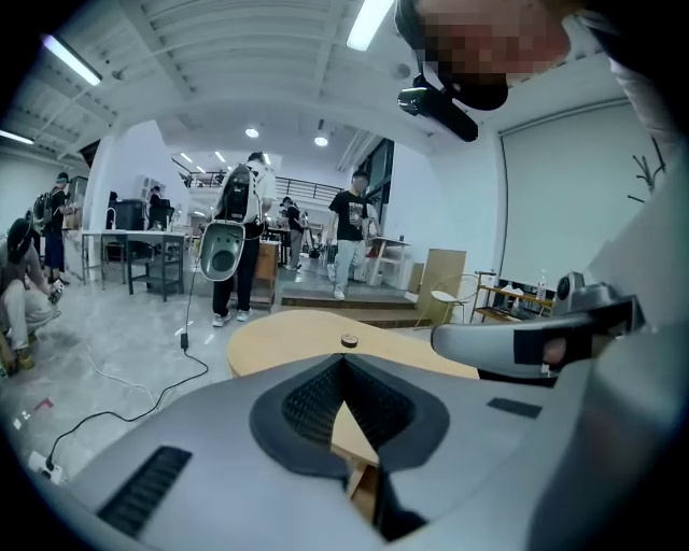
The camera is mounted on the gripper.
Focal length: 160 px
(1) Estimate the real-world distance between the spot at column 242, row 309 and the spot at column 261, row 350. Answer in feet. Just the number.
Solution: 4.0
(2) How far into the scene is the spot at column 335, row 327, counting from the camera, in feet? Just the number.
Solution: 2.0
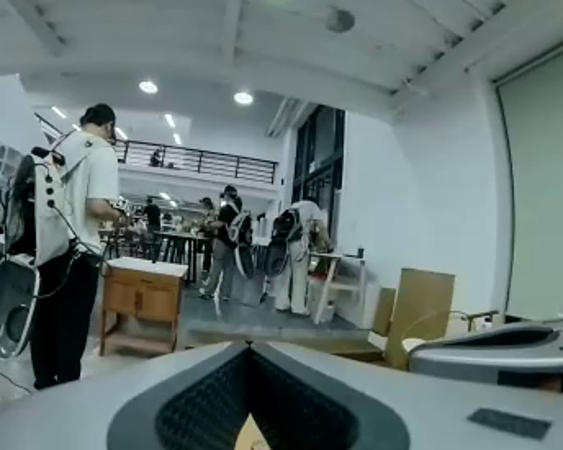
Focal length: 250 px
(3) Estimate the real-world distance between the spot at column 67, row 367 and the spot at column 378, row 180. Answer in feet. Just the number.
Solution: 10.8
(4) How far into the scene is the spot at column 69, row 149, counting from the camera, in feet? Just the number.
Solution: 2.7
